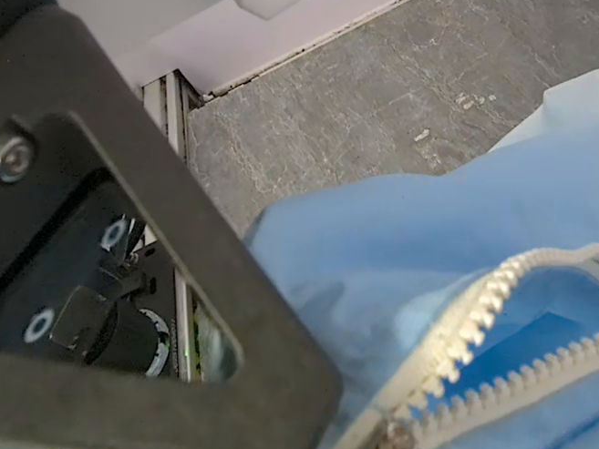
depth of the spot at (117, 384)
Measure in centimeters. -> The depth is 9.2 cm.
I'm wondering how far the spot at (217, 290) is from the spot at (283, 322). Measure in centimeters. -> My estimate is 1.1 cm.
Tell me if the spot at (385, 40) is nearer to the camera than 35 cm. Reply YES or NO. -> NO
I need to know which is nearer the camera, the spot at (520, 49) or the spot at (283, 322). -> Pretty sure it's the spot at (283, 322).
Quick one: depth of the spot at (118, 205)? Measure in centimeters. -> The depth is 12.2 cm.
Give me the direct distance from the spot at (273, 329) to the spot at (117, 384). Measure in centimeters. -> Roughly 2.2 cm.
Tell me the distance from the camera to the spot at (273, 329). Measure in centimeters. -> Maybe 9.5 cm.
